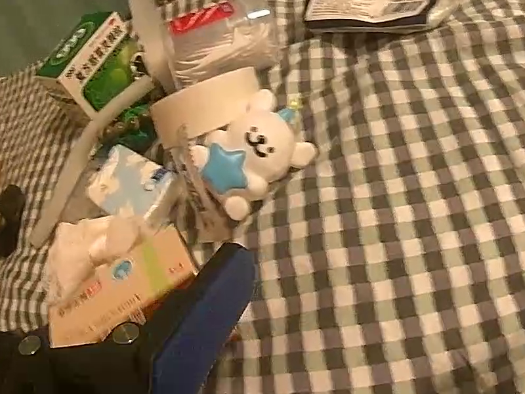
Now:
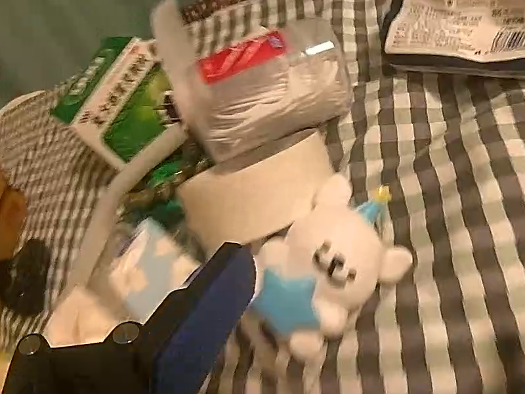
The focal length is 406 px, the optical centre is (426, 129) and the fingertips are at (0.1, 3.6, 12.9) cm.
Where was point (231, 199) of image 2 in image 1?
[189, 112]
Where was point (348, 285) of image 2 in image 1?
[268, 156]
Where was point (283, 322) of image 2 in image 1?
[221, 185]
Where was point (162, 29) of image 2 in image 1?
[136, 2]
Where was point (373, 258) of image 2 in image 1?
[287, 142]
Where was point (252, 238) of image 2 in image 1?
[203, 132]
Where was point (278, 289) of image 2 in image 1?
[219, 160]
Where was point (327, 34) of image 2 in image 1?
[264, 6]
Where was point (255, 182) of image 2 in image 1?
[207, 97]
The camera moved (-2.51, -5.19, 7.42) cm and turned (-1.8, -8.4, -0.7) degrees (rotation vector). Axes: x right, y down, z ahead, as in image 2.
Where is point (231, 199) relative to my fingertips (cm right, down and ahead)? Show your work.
Same point in image 1: (189, 112)
Lens distortion: too large to triangulate
Depth by eye ~ 15.5 cm
Right of the camera ~ -8.2 cm
Down from the camera ~ 3.0 cm
From the fingertips = (right, down, depth) - fingertips = (-8.2, 3.0, 15.5) - (0.1, 3.6, 12.9) = (-8.3, -0.6, 2.6) cm
Between the fingers? no
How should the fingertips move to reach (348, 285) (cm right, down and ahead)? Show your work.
Same point in image 1: (268, 156)
Lens distortion: significant, but it mostly cancels in the depth
With the camera's turn undone = (268, 156) rotated by (1.8, 8.4, 0.7) degrees = (333, 141)
Parallax in y = 141 - 285 = -144 px
Pixels from centre = 141 - 129 = 12 px
Depth = (focal length * move down - pixels from centre * move ahead) / parallax = (406 * (-5.19) - 12 * 7.42) / (-144) = (-2107.14 - 89.04) / (-144) = -2196.18 / (-144) = 15.3 cm
Right of the camera ~ -3.2 cm
Down from the camera ~ 6.3 cm
From the fingertips = (right, down, depth) - fingertips = (-3.2, 6.3, 15.3) - (0.1, 3.6, 12.9) = (-3.3, 2.7, 2.4) cm
Between the fingers? no
